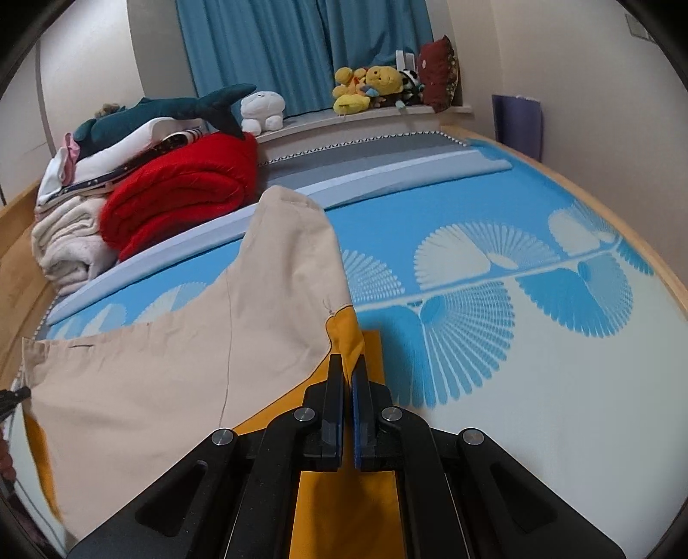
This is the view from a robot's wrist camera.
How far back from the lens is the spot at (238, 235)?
60 centimeters
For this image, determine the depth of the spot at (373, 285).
40 centimeters
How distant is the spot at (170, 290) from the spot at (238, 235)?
21 centimeters
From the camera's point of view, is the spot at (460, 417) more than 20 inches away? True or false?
False
